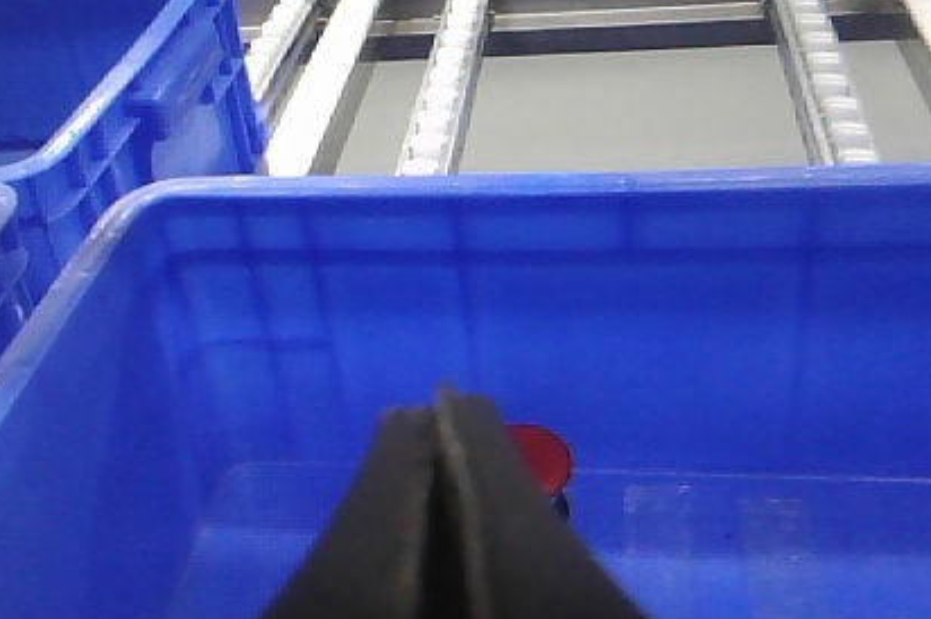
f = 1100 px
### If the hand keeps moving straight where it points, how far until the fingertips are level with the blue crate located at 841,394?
305 mm

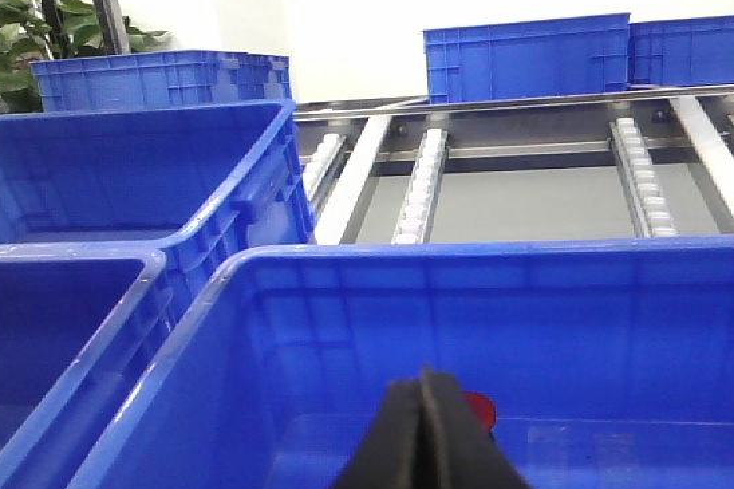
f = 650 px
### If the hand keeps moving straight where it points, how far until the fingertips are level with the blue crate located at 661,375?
306 mm

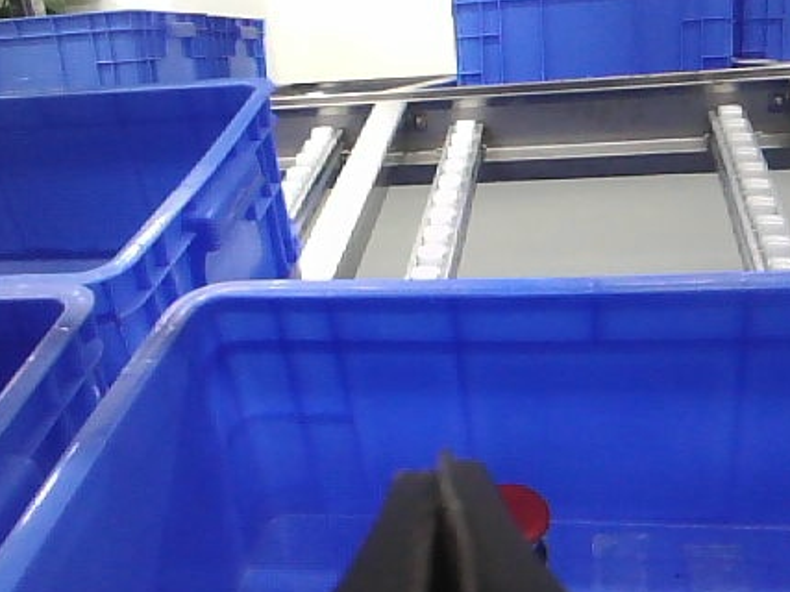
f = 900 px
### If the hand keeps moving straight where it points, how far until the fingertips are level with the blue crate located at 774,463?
305 mm

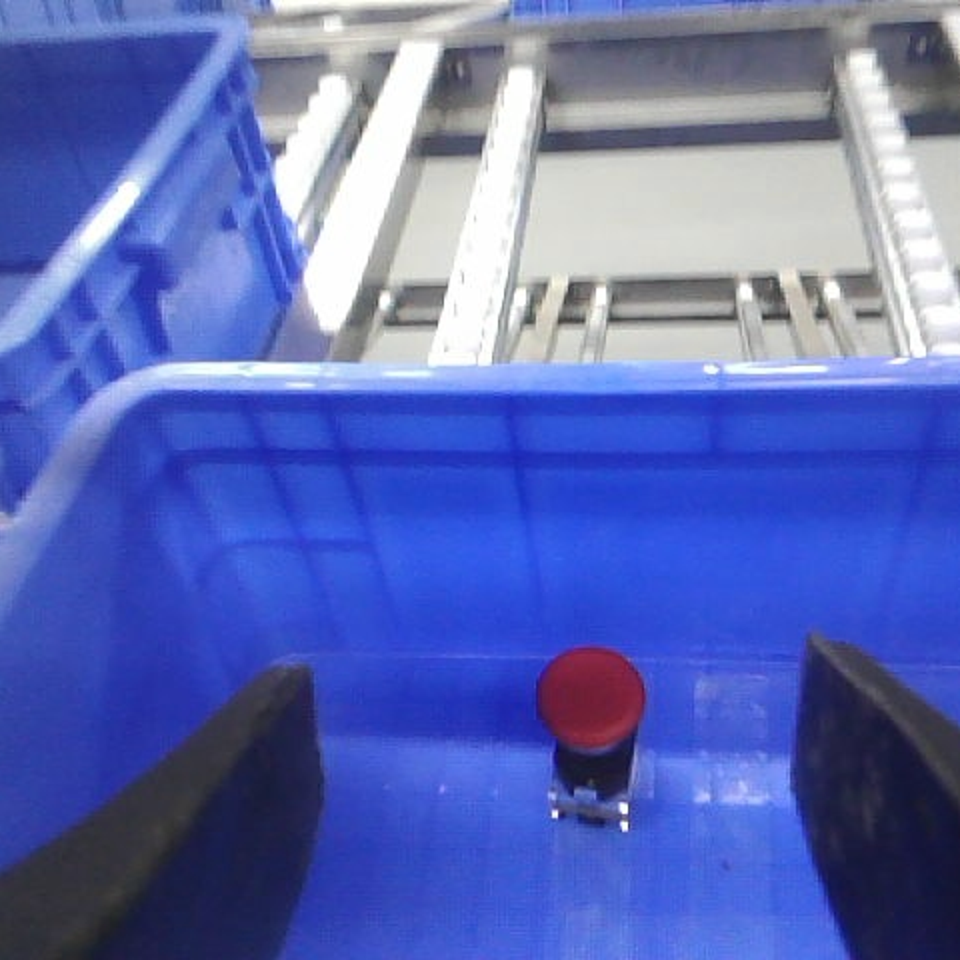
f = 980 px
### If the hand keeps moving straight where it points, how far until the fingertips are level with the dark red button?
188 mm

